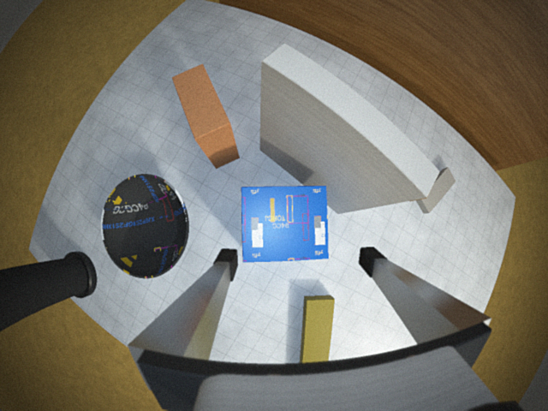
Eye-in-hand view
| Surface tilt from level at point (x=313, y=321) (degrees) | 0 |
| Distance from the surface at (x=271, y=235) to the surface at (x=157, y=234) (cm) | 19.9 |
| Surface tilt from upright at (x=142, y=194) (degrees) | 39 |
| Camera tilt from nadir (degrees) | 6 |
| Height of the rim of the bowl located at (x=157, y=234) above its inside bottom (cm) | 5.1 |
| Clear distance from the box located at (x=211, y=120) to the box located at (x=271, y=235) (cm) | 6.2 |
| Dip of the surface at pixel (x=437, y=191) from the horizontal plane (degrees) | 0 |
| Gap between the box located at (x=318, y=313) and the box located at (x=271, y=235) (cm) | 7.3 |
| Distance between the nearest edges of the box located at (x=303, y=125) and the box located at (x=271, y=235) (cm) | 0.7 |
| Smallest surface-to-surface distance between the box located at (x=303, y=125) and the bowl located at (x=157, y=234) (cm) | 13.6 |
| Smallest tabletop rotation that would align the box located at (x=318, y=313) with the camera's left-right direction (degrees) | 88 |
